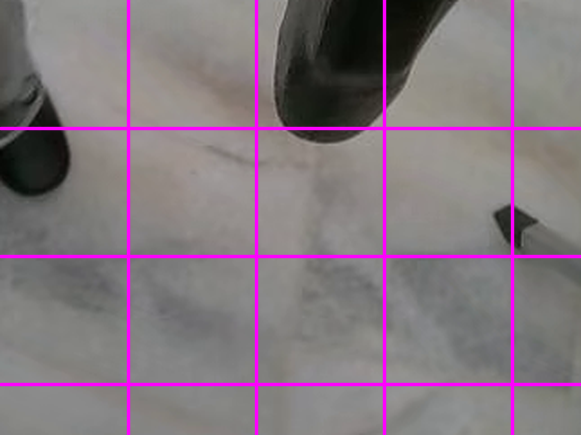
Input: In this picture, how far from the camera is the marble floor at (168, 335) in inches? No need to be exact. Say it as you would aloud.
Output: twenty-four inches
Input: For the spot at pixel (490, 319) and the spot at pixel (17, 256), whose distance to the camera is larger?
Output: the spot at pixel (490, 319)
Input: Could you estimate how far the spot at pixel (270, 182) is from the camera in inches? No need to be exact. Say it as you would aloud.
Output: twenty-six inches
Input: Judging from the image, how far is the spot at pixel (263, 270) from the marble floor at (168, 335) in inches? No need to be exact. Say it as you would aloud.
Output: four inches
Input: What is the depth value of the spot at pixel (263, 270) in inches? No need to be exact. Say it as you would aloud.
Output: twenty-five inches
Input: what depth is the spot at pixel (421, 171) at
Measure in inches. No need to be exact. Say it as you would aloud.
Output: twenty-seven inches
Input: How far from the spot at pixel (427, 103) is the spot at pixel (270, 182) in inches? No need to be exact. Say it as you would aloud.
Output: seven inches
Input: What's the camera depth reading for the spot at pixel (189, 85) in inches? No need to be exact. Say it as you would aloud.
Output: twenty-five inches
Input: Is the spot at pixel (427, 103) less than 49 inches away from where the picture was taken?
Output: yes
